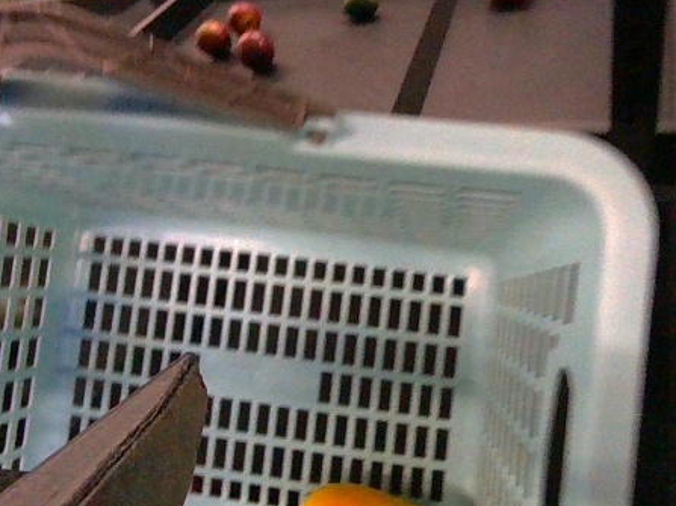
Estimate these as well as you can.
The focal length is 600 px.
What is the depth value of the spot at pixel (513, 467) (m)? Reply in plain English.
Measured from the camera, the spot at pixel (513, 467) is 0.290 metres away.
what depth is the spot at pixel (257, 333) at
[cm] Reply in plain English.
The depth of the spot at pixel (257, 333) is 42.9 centimetres.
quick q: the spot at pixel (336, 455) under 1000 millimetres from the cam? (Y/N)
Y
